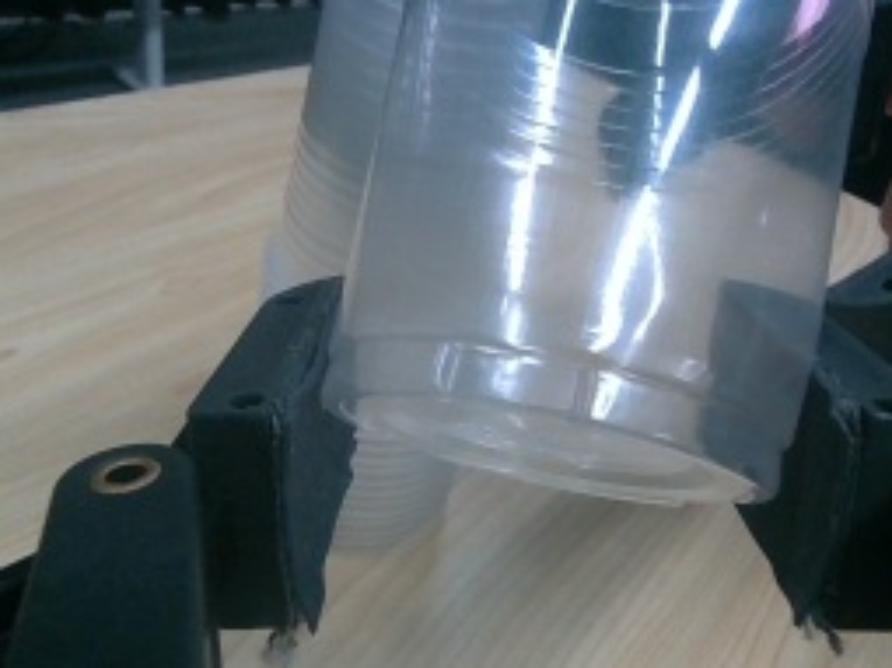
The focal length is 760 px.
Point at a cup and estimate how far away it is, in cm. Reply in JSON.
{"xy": [582, 316], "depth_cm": 7.3}
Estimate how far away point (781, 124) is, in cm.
7.8
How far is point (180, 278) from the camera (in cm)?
34.6
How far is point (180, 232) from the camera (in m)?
0.375
